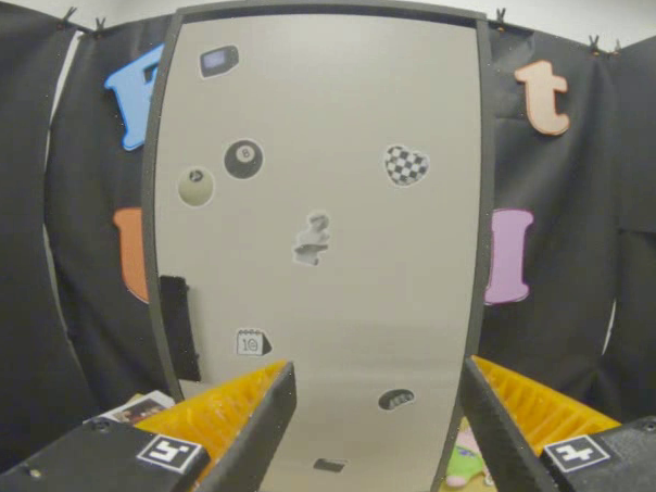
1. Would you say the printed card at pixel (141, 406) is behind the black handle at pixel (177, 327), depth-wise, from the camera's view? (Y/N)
Y
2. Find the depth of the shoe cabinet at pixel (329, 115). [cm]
approximately 33.1 cm
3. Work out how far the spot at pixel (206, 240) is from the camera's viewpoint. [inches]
approximately 14.2 in
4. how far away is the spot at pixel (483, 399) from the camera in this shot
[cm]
approximately 11.3 cm
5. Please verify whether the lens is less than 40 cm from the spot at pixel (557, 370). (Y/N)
N
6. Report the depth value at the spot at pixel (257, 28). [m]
approximately 0.316 m
